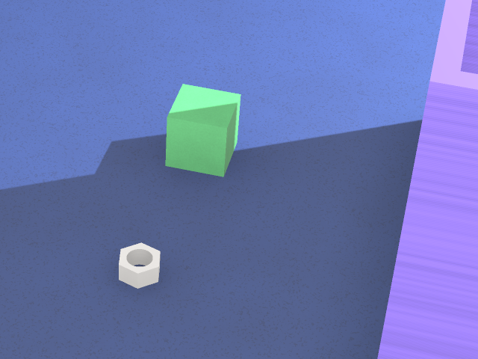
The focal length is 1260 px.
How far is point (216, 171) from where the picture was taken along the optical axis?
0.67 m

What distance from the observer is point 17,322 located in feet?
1.91

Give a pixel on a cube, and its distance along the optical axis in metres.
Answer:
[202, 130], 0.660 metres

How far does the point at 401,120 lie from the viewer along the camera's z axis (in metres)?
0.73

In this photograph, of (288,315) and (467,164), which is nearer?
(467,164)

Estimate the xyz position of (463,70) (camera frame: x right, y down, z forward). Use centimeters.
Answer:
(12.4, -6.0, 69.5)

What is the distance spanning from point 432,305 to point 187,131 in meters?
0.27

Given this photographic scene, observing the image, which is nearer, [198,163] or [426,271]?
[426,271]

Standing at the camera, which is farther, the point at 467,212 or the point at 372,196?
the point at 372,196

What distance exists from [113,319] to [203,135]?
12.3 centimetres

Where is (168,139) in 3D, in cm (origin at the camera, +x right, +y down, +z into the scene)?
(-3.8, -2.1, 66.9)

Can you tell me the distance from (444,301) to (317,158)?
0.947 ft

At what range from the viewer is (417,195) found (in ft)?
1.27

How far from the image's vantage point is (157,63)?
75.8 cm

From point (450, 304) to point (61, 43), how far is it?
419mm

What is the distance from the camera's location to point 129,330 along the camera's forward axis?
582 mm

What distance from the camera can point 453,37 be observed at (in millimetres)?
381

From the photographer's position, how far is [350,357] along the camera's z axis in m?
0.58
